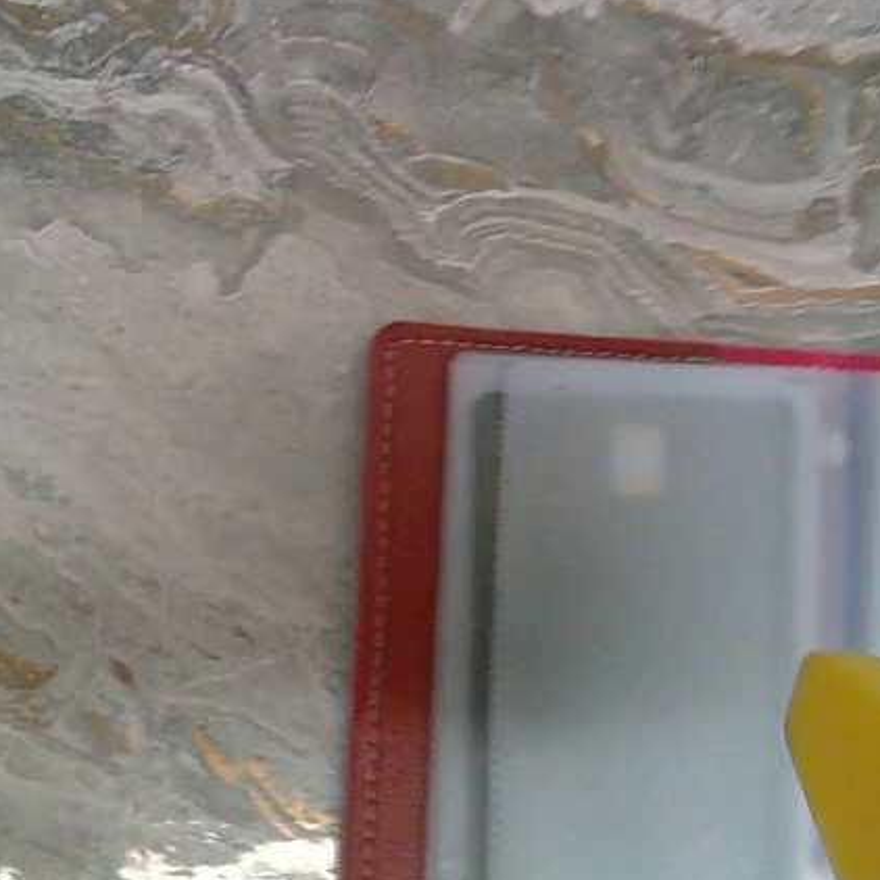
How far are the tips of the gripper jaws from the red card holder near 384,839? 5.4 centimetres
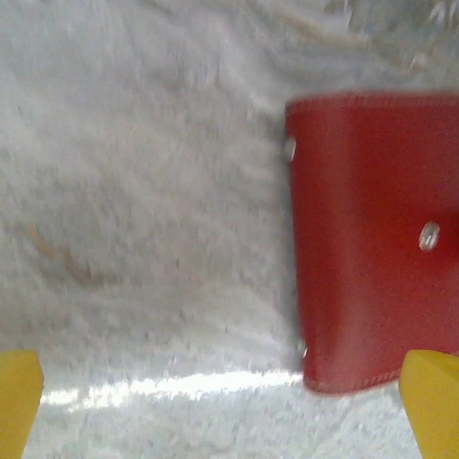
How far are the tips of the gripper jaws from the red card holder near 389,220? 8.2 centimetres
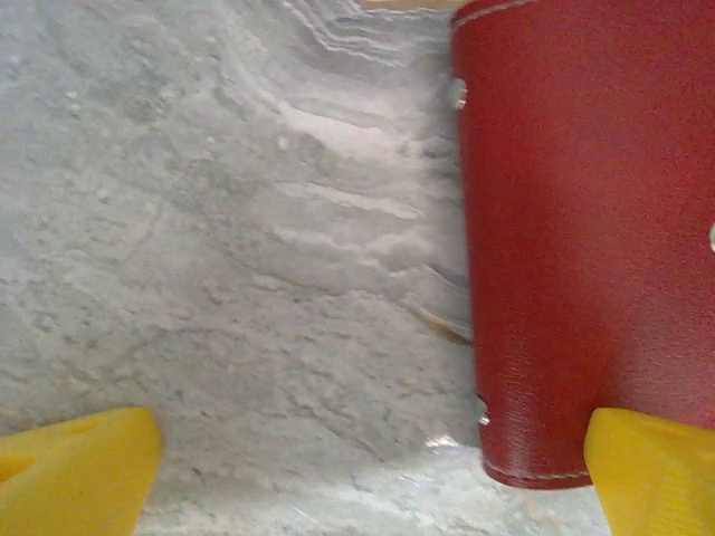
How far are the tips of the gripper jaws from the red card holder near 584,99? 8.1 centimetres
